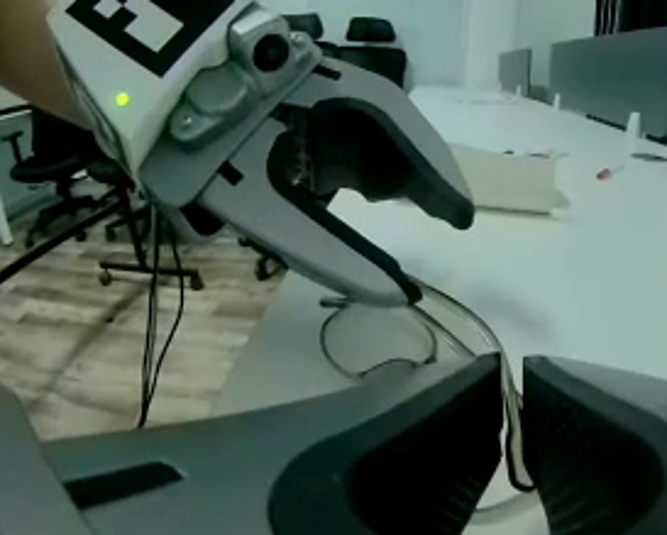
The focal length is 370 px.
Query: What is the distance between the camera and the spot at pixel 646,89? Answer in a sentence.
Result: The camera sees the spot at pixel 646,89 at a depth of 53 cm.
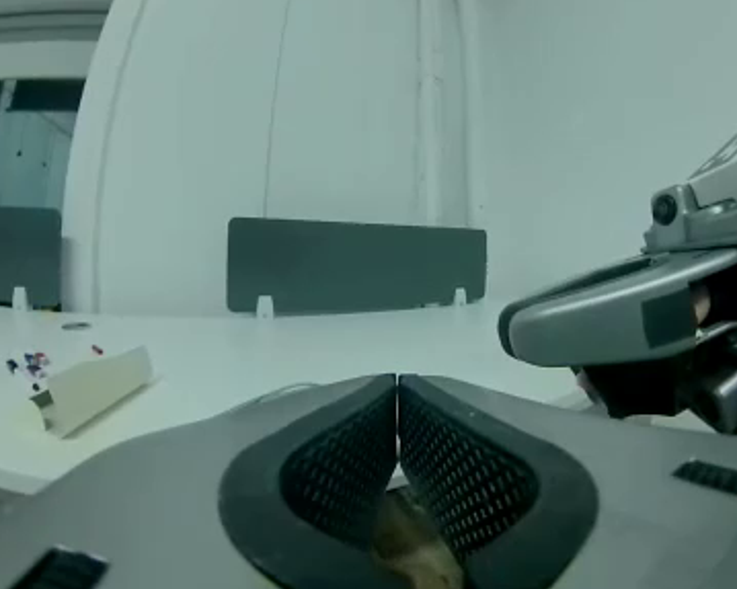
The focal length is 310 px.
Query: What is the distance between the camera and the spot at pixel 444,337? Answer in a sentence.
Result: The camera sees the spot at pixel 444,337 at a depth of 68 cm.
